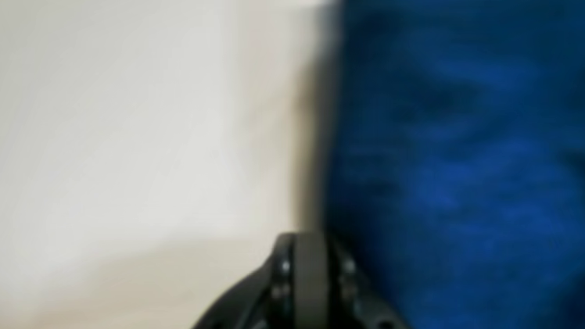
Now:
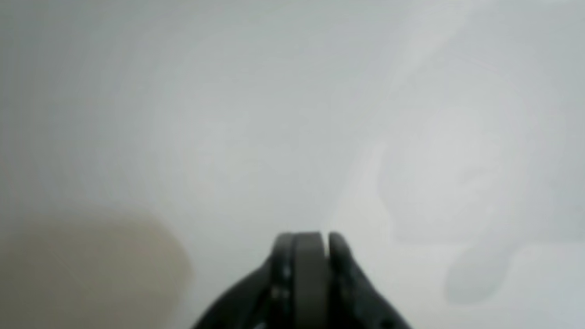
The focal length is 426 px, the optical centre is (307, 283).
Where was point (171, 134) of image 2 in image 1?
out of view
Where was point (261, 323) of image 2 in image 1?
on the gripper
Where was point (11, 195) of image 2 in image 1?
out of view
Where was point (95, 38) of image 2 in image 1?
out of view
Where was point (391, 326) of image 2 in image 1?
on the gripper
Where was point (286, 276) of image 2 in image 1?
on the gripper
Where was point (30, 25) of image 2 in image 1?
out of view
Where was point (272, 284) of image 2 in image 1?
on the gripper
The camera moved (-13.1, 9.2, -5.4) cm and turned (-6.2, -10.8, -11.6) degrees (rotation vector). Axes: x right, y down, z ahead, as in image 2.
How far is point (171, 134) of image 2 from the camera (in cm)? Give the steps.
Same point in image 1: out of view, so can't triangulate
Depth by eye ≈ 16.0 cm
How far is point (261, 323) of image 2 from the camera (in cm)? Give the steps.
Same point in image 1: it moves with the camera, so can't triangulate
Depth by eye ≈ 8.8 cm
